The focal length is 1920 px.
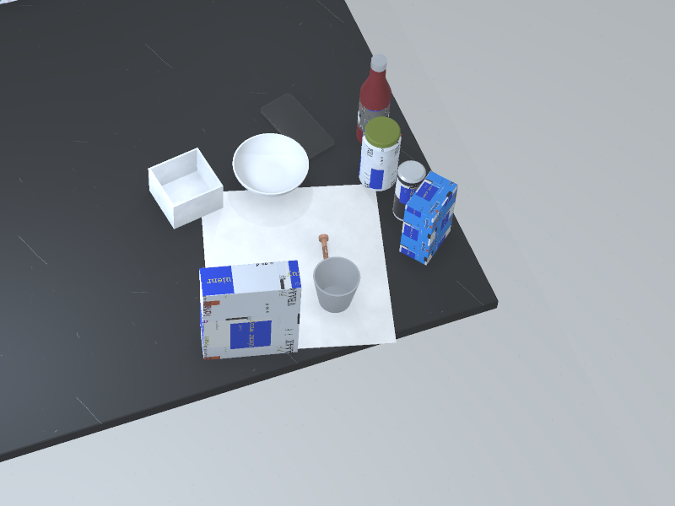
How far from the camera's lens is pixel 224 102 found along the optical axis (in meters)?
3.843

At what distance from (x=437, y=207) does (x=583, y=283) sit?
108.4cm

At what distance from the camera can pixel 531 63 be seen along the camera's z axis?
4.904 meters

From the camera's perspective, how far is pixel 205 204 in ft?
11.991

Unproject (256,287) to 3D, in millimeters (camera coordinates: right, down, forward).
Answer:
(-140, 61, 3340)

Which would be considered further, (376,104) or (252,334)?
(376,104)

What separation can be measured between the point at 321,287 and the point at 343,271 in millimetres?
53

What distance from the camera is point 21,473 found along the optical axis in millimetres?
4182

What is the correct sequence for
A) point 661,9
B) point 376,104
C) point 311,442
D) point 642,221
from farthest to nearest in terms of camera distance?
point 661,9, point 642,221, point 311,442, point 376,104

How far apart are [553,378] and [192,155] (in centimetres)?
113.8

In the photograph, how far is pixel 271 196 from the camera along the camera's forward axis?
144.81 inches

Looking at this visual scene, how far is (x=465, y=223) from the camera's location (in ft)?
15.140

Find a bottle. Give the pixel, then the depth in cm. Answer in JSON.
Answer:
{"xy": [374, 94], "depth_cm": 367.3}

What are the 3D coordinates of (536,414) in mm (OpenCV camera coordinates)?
(447, 364, 4328)

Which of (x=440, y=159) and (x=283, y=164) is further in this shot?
(x=440, y=159)

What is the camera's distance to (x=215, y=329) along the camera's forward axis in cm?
342.0

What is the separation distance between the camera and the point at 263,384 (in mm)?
4338

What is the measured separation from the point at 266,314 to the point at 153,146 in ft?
1.777

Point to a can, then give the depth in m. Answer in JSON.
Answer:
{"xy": [407, 185], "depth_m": 3.600}
